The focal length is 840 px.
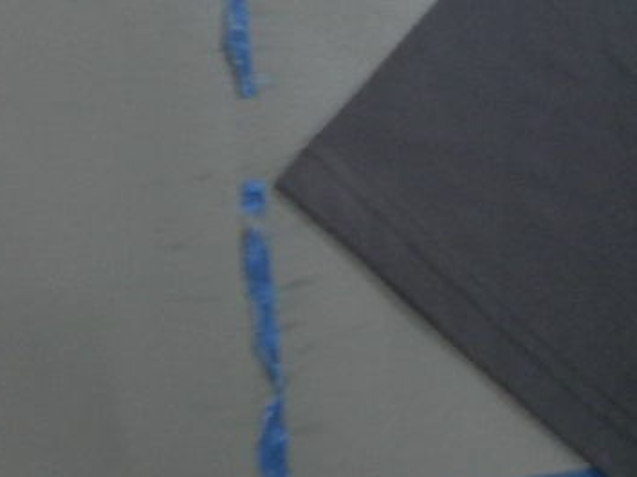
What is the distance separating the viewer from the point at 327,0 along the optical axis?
306mm

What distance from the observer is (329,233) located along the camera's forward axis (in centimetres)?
28.7

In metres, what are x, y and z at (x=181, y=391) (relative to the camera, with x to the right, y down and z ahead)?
(-0.043, 0.048, 0.263)

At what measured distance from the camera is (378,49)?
30.6 cm

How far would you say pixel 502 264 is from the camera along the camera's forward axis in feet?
0.97

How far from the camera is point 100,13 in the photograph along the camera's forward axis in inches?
11.29

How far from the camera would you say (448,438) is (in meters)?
0.28

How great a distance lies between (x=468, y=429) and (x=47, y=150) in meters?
0.17

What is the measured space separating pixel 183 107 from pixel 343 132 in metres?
0.06

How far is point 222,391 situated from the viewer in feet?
0.87

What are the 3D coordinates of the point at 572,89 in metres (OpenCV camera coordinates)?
(0.096, -0.056, 0.320)

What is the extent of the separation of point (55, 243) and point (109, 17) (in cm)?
7.9

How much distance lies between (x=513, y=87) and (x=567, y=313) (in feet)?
0.28

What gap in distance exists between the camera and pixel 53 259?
26.4 cm

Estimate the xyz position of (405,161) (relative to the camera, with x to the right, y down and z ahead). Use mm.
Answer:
(31, -27, 298)

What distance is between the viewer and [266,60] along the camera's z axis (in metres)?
0.30

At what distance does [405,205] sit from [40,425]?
0.14 metres

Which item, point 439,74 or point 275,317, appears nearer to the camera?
point 275,317

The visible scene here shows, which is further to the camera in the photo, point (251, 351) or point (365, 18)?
point (365, 18)

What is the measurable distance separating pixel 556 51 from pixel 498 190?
62 millimetres
